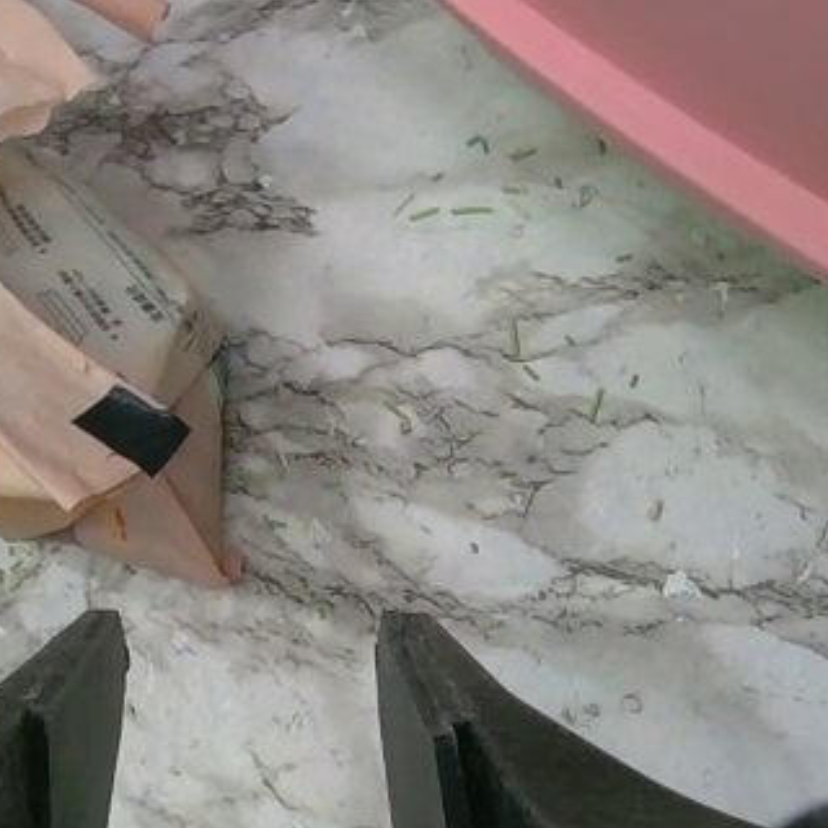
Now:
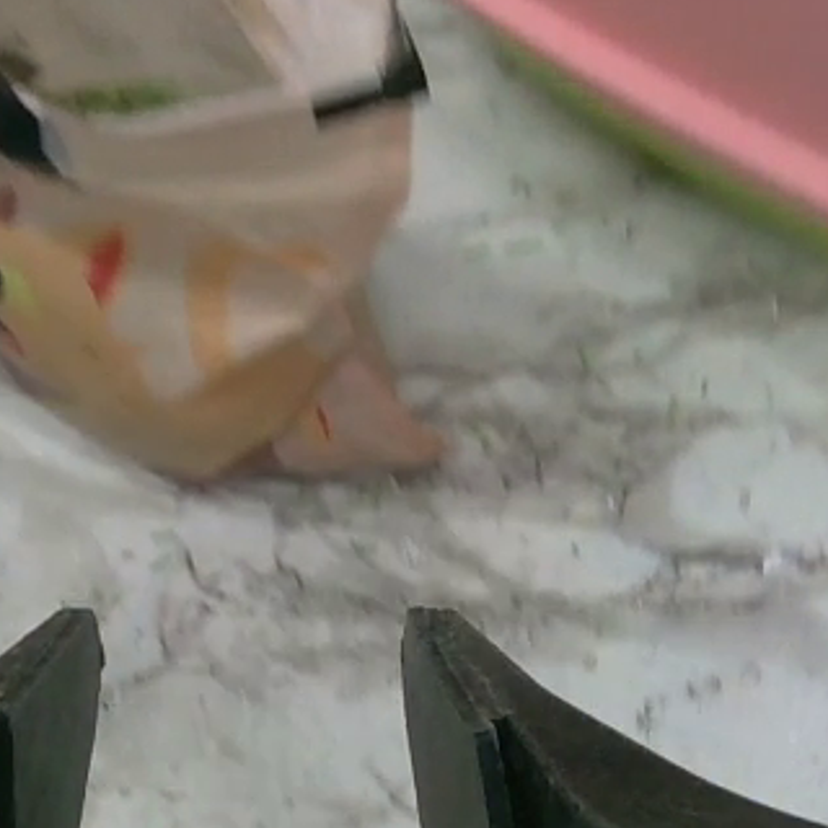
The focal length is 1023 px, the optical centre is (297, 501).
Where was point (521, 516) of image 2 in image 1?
[427, 505]
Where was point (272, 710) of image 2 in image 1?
[172, 677]
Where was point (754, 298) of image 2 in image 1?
[704, 281]
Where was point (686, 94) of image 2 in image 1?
[575, 50]
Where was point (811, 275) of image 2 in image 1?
[771, 257]
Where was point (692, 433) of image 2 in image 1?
[614, 430]
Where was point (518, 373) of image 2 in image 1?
[447, 350]
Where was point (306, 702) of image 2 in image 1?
[203, 673]
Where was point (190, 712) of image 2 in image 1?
hidden
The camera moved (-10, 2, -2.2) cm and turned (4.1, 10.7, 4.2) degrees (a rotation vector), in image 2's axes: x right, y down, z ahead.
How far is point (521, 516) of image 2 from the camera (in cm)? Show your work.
In image 1: (427, 505)
Lens distortion: small
With the camera's turn undone = (427, 505) rotated by (-4.1, -10.7, -4.2) degrees = (238, 576)
Disparity in x = 238 - 521 = -283 px
Pixels from centre = 238 - 297 = -59 px
Depth = (focal length × move right - pixels from centre × move ahead) / disparity = (1023 × (-10) - (-59) × (-2.2)) / (-283) = (-10230 - 129.8) / (-283) = -10359.8 / (-283) = 36.6 cm
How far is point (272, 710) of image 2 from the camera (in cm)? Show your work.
In image 1: (172, 677)
Lens distortion: small
With the camera's turn undone = (172, 677) rotated by (-4.1, -10.7, -4.2) degrees = (-15, 779)
Disparity in x = -15 - 272 = -287 px
Pixels from centre = -15 - 297 = -312 px
Depth = (focal length × move right - pixels from centre × move ahead) / disparity = (1023 × (-10) - (-312) × (-2.2)) / (-287) = (-10230 - 686.4) / (-287) = -10916.4 / (-287) = 38.0 cm
